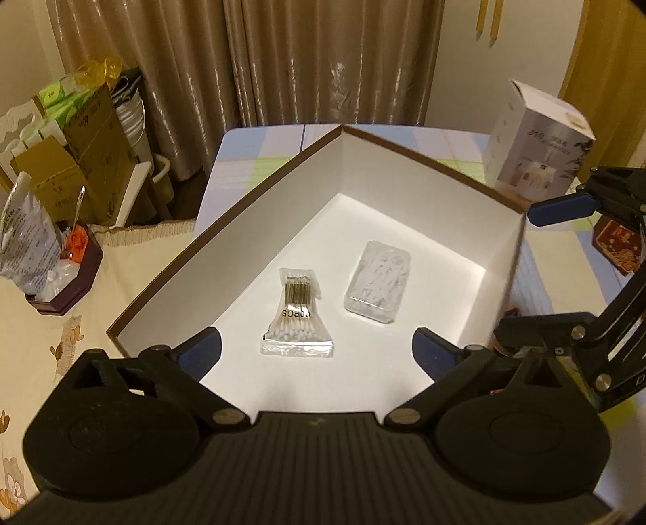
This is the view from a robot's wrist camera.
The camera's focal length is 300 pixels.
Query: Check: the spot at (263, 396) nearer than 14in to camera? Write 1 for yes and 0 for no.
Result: 1
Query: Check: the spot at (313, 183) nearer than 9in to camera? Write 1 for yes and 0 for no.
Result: 0
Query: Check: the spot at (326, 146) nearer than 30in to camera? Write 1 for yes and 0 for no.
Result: 1
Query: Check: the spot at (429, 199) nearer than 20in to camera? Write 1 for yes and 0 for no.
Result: 1
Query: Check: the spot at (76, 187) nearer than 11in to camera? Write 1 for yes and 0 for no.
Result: 0
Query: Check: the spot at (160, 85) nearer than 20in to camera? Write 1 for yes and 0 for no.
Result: 0
